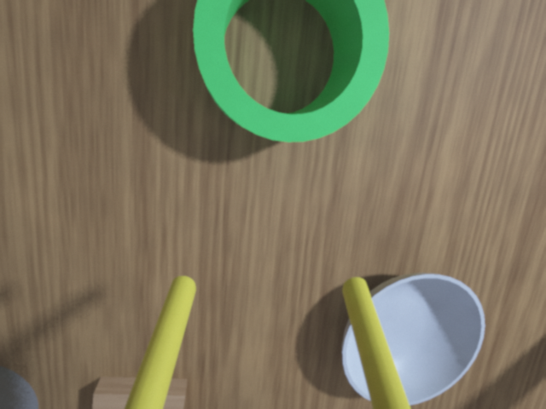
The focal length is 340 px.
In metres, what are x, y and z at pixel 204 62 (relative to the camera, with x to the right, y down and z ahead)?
(-0.036, -0.074, 0.175)

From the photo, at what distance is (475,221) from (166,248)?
0.254m

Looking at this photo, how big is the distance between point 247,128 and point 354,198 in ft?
0.373

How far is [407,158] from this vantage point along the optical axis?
0.260m

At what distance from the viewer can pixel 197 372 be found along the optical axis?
27.9 cm

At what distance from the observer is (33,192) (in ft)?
0.731

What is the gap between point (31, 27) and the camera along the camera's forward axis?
0.199 meters

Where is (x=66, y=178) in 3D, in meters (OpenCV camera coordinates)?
(-0.138, -0.017, 0.224)

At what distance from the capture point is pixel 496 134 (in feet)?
0.875

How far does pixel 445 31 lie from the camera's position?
0.239 meters

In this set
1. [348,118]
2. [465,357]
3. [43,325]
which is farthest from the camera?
[465,357]

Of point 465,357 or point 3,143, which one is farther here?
point 465,357

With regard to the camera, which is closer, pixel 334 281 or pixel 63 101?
pixel 63 101

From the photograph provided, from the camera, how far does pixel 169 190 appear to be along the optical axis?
237mm

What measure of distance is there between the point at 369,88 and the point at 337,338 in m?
0.210

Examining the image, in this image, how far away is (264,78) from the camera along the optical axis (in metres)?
0.228

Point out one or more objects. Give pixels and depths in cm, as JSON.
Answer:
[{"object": "block", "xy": [121, 387], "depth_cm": 26.0}, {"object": "bowl", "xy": [422, 333], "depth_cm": 30.2}]

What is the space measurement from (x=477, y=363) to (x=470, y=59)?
0.918 feet
